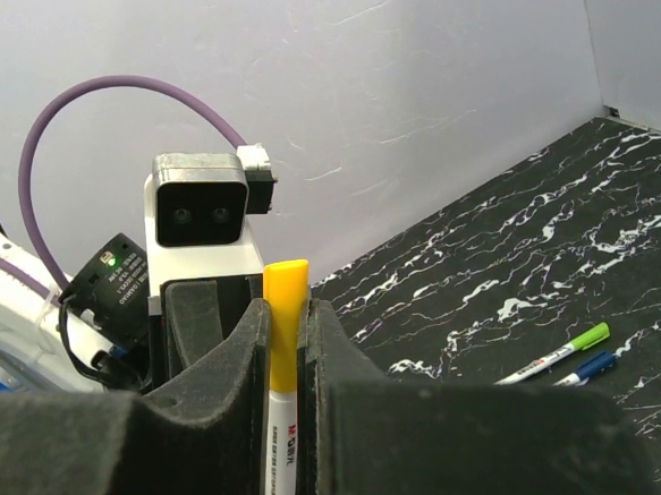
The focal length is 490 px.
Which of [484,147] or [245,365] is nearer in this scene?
[245,365]

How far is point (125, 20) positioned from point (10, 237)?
13.43 inches

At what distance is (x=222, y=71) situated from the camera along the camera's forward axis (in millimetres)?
662

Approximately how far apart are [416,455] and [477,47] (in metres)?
0.806

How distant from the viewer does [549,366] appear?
1.677ft

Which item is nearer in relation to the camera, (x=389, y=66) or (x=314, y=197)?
(x=389, y=66)

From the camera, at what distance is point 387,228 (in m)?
0.822

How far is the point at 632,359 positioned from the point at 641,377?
2.1 centimetres

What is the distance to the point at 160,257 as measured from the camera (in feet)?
0.774

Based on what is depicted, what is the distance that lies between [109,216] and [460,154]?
1.831 ft

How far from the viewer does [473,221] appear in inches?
29.64

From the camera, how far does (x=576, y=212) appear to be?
670 millimetres

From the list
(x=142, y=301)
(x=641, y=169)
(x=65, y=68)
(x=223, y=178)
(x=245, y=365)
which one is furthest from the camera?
(x=641, y=169)

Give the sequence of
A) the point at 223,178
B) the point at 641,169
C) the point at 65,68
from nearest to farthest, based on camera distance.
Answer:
the point at 223,178, the point at 65,68, the point at 641,169

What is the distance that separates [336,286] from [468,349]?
263mm

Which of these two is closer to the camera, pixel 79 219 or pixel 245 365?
pixel 245 365

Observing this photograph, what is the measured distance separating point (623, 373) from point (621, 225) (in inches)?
8.69

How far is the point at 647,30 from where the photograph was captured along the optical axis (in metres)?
0.684

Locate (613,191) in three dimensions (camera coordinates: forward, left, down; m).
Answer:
(0.669, -0.382, -0.075)

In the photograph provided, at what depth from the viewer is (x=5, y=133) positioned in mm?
623

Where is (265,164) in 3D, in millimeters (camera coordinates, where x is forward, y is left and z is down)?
(257, 34, -43)

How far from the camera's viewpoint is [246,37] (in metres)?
0.651

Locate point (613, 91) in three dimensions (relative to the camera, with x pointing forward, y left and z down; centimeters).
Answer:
(80.1, -45.7, -25.2)
